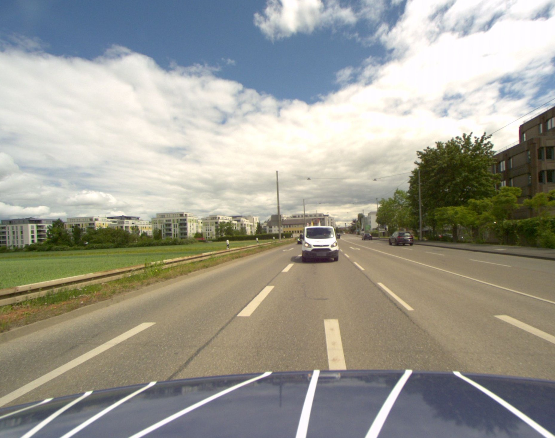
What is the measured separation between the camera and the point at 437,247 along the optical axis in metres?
24.1

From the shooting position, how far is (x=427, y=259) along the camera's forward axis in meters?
14.5

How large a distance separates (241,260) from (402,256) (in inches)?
404

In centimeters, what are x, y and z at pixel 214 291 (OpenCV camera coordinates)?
(-182, 219, 842)

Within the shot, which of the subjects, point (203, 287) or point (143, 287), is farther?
point (203, 287)

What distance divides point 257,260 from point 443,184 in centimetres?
3098

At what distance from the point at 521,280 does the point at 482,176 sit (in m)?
32.3

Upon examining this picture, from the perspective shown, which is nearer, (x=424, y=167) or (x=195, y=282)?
(x=195, y=282)

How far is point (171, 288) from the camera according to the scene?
9.17m

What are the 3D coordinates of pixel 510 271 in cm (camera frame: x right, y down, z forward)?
(925, 207, 947)

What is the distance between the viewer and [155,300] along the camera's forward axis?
7665mm

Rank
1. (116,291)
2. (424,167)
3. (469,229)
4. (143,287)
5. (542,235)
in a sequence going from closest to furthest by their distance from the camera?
(116,291) < (143,287) < (542,235) < (469,229) < (424,167)

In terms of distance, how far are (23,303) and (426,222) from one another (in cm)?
3995

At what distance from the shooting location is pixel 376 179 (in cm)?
3655

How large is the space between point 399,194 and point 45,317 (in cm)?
5715

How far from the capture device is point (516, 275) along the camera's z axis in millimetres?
8670

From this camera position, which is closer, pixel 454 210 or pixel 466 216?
pixel 466 216

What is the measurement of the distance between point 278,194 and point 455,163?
2336 cm

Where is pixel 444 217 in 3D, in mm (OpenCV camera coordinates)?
(20110, -146, 30177)

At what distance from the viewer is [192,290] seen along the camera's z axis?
348 inches

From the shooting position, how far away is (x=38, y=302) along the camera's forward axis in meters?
6.08

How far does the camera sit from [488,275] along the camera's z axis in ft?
28.9

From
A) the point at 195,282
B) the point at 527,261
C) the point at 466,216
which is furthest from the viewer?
the point at 466,216
